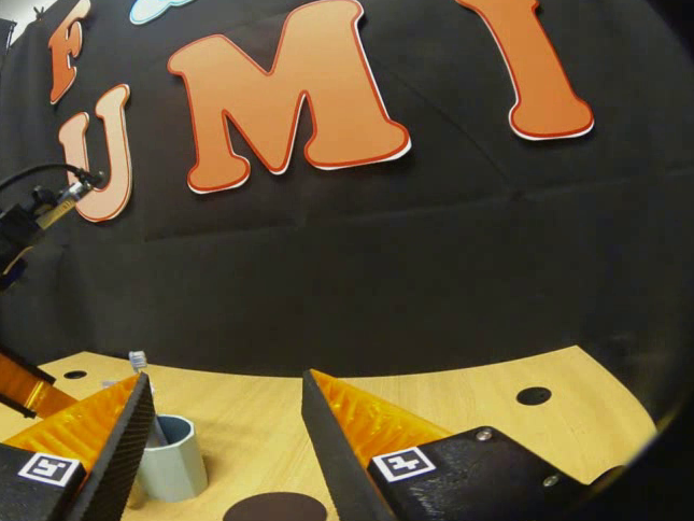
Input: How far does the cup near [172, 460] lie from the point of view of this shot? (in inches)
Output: 9.1 inches
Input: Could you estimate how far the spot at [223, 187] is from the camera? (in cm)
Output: 49.6 centimetres
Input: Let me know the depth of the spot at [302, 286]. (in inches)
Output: 20.1 inches
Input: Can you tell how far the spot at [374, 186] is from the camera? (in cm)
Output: 45.1 centimetres
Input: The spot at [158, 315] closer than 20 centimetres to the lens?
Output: no
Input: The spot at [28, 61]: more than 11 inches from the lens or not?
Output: yes
